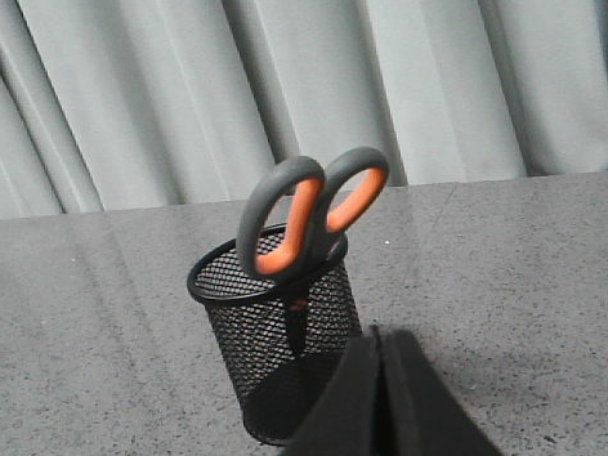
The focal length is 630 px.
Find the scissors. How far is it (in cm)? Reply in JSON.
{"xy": [316, 227], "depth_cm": 29.6}
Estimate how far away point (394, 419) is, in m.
0.085
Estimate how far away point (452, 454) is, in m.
0.074
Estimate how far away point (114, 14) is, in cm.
75.4
